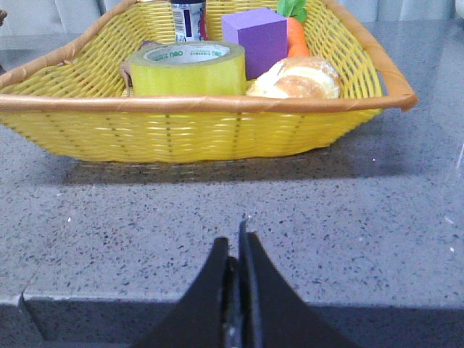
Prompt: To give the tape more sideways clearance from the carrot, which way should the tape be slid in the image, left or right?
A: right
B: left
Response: B

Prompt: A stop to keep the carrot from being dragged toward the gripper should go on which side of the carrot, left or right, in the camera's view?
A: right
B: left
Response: B

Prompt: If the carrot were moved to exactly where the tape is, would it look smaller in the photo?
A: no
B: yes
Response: A

